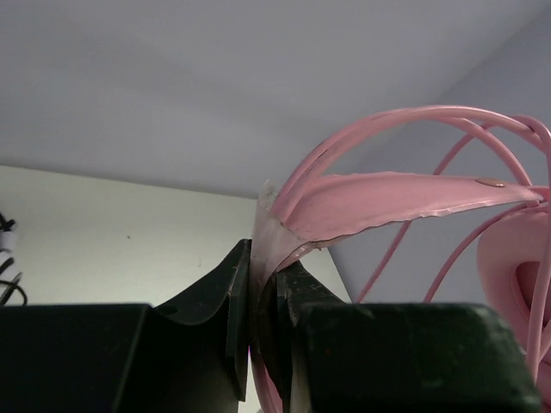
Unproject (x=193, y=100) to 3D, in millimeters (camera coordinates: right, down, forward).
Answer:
(-147, -192, 581)

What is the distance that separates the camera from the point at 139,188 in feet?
2.283

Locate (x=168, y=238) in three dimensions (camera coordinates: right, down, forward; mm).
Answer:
(-219, 55, 672)

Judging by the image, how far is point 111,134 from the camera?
0.579 metres

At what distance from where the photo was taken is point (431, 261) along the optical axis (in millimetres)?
815

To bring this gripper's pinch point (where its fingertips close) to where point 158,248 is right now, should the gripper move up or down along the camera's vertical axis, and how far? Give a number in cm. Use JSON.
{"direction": "down", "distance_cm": 5.5}

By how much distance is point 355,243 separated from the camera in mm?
969

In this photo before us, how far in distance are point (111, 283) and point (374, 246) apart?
0.658 metres

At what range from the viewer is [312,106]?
704 mm

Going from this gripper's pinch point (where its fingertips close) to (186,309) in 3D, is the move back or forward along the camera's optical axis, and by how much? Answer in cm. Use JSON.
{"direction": "back", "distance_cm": 7.4}

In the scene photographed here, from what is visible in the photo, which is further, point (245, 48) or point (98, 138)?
point (98, 138)

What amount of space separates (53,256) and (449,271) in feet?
2.634

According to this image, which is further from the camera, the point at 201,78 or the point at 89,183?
the point at 89,183

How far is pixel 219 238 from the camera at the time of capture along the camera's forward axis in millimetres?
760

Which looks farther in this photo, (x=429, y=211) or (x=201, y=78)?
(x=201, y=78)

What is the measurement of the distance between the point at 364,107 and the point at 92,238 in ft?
2.037

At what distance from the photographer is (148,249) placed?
2.071 ft

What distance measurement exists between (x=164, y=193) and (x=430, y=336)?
751 millimetres

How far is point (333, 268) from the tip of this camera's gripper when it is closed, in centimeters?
85.8

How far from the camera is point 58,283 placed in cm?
50.0

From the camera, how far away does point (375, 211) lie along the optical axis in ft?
0.413

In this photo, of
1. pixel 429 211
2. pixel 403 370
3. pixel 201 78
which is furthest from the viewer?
pixel 201 78

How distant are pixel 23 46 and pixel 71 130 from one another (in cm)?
14.8

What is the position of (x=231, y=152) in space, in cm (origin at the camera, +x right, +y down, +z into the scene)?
(-10.2, -12.8, 73.8)

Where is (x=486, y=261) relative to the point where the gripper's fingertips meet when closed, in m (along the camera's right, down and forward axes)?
(0.124, 0.012, 0.040)

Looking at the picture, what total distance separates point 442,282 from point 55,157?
2.788 feet

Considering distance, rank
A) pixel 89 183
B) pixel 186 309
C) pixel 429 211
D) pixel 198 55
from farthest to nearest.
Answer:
1. pixel 89 183
2. pixel 198 55
3. pixel 429 211
4. pixel 186 309
